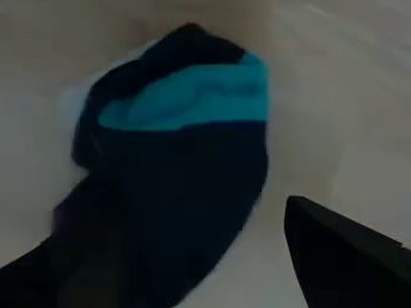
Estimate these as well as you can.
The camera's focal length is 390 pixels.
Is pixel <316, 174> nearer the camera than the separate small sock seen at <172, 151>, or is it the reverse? separate small sock seen at <172, 151>
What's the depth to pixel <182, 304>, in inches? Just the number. 6.5
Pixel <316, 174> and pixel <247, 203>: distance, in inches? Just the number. 1.4
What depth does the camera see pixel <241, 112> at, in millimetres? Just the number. 139
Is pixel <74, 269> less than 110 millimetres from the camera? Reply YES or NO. YES.
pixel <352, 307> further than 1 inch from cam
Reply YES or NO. YES.
